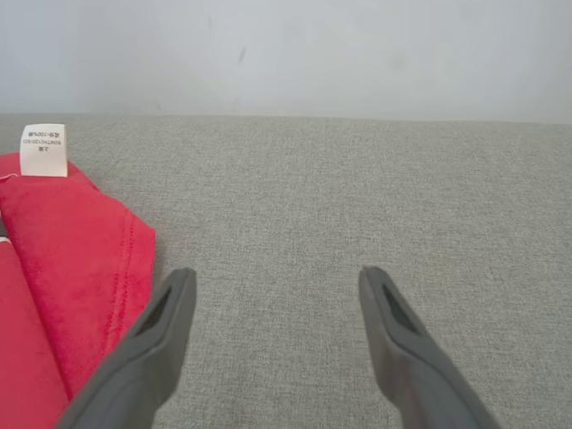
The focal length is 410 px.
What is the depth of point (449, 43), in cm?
42.3
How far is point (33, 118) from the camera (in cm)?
36.6
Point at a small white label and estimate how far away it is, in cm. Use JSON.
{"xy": [43, 139], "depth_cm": 22.9}
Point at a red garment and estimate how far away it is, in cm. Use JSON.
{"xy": [80, 238], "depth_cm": 20.9}
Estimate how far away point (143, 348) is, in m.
0.081
